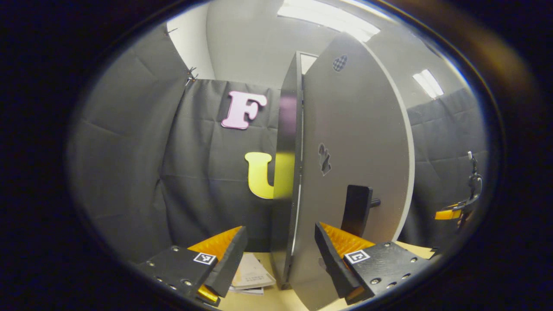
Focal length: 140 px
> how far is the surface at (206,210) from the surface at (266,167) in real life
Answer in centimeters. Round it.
Roughly 49 cm in a straight line.
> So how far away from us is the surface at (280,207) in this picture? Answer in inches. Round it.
I'd estimate 19 in.
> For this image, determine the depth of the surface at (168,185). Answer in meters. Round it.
Estimated at 0.60 m.
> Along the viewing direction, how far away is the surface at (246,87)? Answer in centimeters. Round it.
The depth is 97 cm.
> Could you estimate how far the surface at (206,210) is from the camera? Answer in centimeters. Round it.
The camera is 67 cm from the surface at (206,210).
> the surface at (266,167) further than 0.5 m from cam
yes
